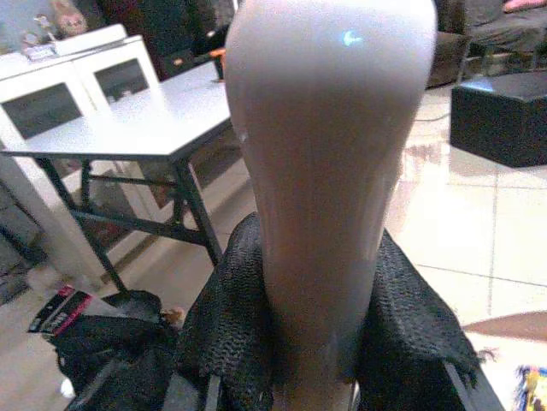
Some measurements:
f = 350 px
Find the depth of the point at (310, 394).
Options: 3 inches | 1 inch | 6 inches | 11 inches
3 inches
distance from camera to the point at (291, 390)?
Options: 3 inches | 2 inches
3 inches
is the point at (494, 227) more distant from the lens than the point at (255, 259)
Options: No | Yes
Yes
For this image, determine the depth of the point at (82, 307).
Options: 61 inches | 20 inches | 34 inches
34 inches
